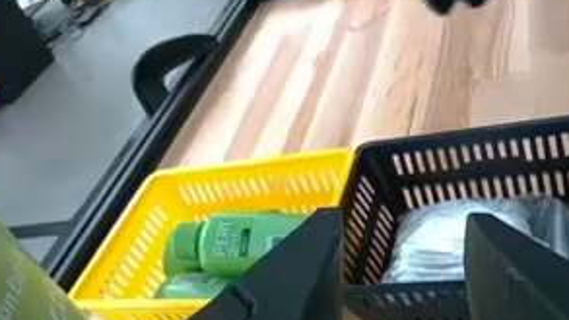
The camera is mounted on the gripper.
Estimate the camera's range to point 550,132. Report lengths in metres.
0.324 m

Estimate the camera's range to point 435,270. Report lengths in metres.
0.303 m

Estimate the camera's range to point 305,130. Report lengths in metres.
0.518 m

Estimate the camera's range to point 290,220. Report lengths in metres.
0.370 m

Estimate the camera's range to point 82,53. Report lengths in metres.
3.768 m

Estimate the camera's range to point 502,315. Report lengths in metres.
0.086 m

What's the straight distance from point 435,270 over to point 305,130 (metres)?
0.236 m

